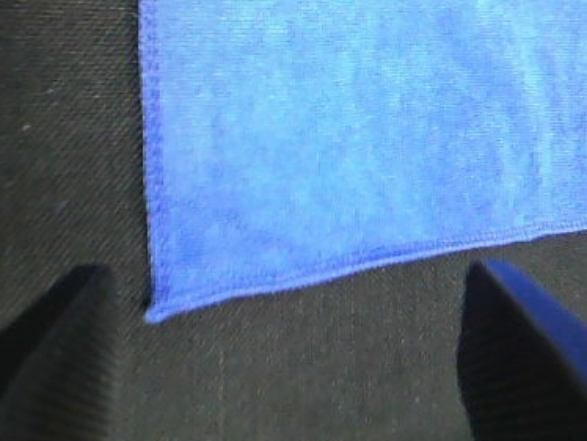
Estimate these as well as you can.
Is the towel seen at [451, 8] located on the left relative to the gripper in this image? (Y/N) N
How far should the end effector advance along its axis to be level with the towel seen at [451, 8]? 0.177 meters forward.
